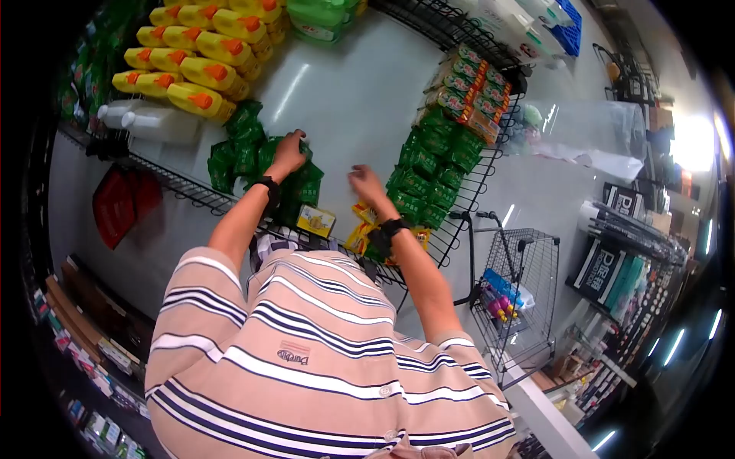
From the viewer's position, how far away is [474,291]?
129.8 cm

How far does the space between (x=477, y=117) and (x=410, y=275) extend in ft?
1.63

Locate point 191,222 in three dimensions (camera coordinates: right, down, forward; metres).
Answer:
(-1.091, -0.075, 1.061)

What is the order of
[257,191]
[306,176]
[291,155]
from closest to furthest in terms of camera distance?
1. [257,191]
2. [291,155]
3. [306,176]

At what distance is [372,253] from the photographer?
776 mm

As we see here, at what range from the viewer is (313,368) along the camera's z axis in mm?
174

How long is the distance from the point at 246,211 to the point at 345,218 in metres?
0.55

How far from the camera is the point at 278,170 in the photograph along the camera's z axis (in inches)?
17.98

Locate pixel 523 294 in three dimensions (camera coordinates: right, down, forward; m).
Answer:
(0.992, 0.404, 1.333)

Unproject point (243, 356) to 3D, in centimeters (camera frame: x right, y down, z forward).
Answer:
(-10.9, 10.0, 15.0)

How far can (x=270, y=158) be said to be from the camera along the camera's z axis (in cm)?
56.1

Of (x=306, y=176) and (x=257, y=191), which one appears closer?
(x=257, y=191)

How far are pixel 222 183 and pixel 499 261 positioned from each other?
133.1cm

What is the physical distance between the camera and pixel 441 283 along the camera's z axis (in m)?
0.40

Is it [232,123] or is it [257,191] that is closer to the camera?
[257,191]

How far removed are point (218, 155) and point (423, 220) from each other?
0.63 meters

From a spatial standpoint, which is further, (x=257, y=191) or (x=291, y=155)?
(x=291, y=155)

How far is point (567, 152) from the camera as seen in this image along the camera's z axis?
0.79 meters

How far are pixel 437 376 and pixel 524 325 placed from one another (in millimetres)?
1380

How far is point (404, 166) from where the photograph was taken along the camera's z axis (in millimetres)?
654

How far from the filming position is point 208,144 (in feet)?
1.64

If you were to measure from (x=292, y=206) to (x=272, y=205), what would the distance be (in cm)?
6.7

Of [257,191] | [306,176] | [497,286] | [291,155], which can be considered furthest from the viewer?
[497,286]
